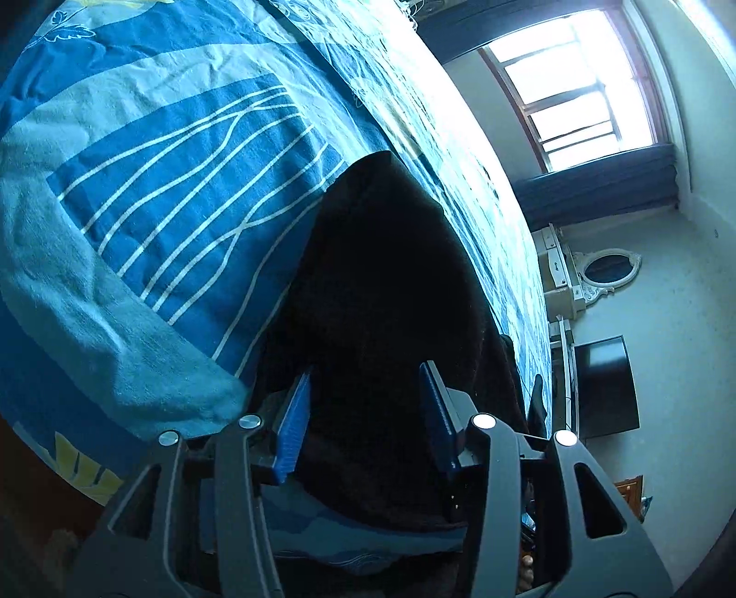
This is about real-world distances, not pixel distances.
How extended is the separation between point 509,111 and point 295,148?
311.2 cm

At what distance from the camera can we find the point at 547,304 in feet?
7.396

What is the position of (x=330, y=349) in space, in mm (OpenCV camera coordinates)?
(-16, 22, 120)

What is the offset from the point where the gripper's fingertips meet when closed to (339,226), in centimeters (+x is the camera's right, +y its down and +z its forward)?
(-1.4, -6.9, 0.5)

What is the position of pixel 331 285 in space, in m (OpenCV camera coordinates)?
(-0.016, -0.005, 0.126)

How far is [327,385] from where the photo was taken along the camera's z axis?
0.121 meters

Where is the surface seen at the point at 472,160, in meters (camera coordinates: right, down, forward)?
(0.257, -0.333, 0.604)

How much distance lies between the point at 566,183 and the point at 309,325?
3.350 m

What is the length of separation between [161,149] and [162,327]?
73 millimetres

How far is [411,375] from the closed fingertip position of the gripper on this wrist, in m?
0.022

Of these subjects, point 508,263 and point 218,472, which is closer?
point 218,472

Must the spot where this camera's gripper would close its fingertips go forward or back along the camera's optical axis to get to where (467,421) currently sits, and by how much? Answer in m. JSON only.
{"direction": "back", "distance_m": 0.051}

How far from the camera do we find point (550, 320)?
2.298 meters

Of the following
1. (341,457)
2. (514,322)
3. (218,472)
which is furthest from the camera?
(514,322)

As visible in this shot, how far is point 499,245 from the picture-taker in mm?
568

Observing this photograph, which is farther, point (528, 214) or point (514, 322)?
point (528, 214)

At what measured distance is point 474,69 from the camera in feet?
6.489

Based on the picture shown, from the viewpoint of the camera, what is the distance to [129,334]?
0.067 m

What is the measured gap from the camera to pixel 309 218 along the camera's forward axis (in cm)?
14.7

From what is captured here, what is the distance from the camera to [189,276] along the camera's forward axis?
0.089 metres

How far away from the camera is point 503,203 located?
81.9 cm

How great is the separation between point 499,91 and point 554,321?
2.362m

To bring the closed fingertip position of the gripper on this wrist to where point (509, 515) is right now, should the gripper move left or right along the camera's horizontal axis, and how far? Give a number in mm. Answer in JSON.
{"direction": "right", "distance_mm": 30}

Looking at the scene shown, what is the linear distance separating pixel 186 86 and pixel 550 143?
347.8cm

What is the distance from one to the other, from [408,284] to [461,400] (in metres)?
0.070

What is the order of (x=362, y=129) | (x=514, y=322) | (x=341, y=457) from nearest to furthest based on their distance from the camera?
(x=341, y=457), (x=362, y=129), (x=514, y=322)

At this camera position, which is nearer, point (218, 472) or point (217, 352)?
point (218, 472)
